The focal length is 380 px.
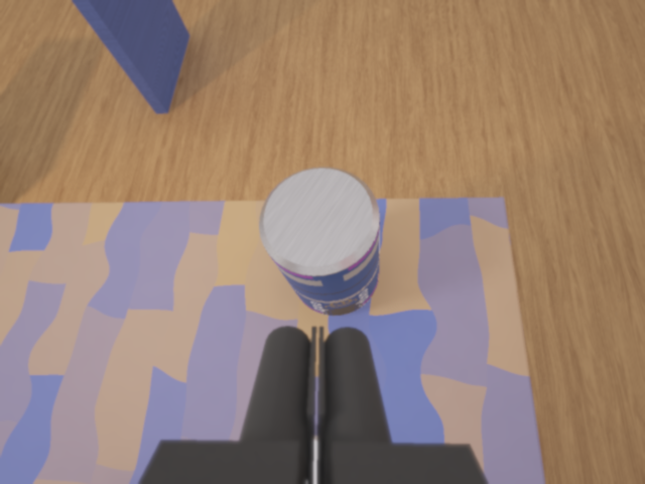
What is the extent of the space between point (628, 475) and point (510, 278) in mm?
866

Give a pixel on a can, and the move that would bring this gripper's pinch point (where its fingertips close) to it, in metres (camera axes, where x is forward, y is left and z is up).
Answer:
(325, 238), offset (0.107, -0.003, 0.038)

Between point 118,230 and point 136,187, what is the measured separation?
3.465ft

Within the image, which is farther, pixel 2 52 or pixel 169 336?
pixel 2 52

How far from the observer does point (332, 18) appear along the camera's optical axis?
1532 mm

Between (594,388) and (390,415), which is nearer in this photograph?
(390,415)

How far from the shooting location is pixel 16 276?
14.61 inches

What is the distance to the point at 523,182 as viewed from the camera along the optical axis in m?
1.134

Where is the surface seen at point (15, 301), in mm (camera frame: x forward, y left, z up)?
(360, 289, -56)

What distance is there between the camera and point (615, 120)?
3.860 feet

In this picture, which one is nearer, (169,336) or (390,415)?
(390,415)

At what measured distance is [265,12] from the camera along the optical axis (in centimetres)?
160.2

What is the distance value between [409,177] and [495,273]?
918 millimetres

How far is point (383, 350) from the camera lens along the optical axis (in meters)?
0.298

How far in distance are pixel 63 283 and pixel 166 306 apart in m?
0.110

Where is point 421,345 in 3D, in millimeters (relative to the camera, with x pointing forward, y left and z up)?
(296, -77, -80)

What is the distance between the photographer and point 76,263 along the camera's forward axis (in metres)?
0.368

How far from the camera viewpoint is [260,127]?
1354 millimetres
